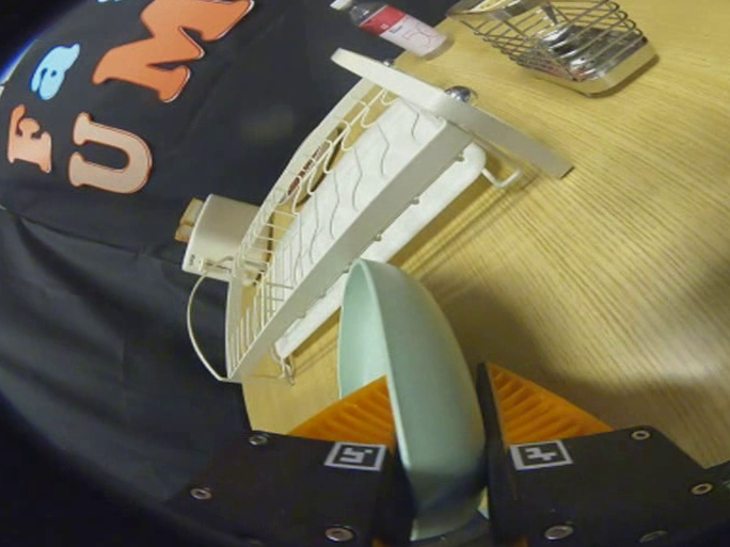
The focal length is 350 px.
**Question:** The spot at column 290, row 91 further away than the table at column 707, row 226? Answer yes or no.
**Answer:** yes

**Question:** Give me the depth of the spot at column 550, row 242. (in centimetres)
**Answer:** 17

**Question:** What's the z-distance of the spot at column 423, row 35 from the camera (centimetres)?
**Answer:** 37

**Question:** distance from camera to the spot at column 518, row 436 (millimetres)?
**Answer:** 81

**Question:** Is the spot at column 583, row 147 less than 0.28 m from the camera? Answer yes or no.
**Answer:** yes

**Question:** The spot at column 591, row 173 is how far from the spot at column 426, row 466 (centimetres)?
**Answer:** 18

